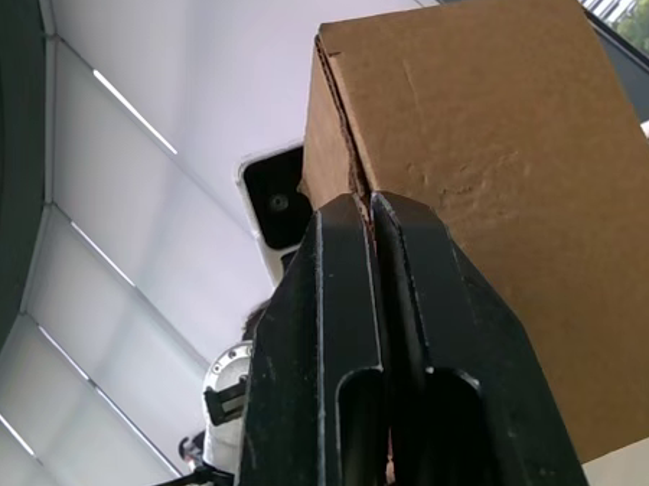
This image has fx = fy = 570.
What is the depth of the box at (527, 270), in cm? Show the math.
True span ≈ 9.3 cm
Edge pixels: (401, 14), (615, 447)
Span in pixels = √((615 - 401)² + (447 - 14)²) = 483 px
Distance from the camera = focal length × true span / span in pixels = 570 × 9.3 / 483 = 11.0 cm
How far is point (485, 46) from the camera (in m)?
0.122
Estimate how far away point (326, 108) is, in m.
0.126
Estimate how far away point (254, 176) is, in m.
0.225
